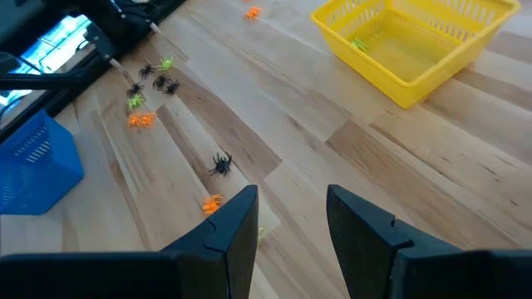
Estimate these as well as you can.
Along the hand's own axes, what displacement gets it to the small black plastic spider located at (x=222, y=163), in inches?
Go 3 inches to the left, 3 inches down and 8 inches forward.
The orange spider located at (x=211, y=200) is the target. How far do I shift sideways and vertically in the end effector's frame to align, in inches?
The sideways and vertical offset from the gripper's axis to the orange spider located at (x=211, y=200) is 3 inches to the left and 4 inches down.
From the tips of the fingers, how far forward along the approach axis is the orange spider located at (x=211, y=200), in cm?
Approximately 17 centimeters.
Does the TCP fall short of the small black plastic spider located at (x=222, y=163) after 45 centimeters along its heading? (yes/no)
No
